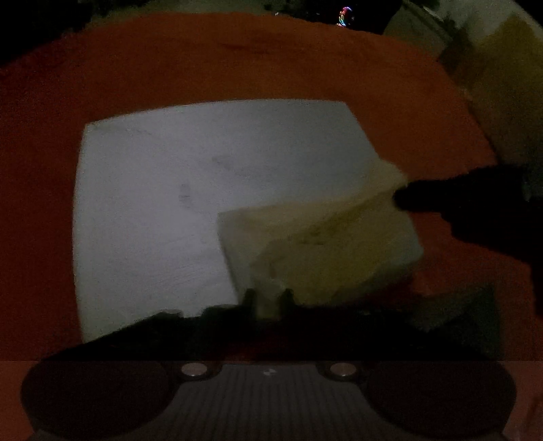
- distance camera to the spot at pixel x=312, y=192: 10 inches
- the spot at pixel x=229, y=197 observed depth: 10 inches
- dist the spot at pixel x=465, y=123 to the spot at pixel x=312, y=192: 24 inches
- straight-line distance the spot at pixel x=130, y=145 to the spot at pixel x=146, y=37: 15 inches
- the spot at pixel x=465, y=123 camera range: 20 inches
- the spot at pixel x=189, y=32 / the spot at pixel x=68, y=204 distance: 18 inches
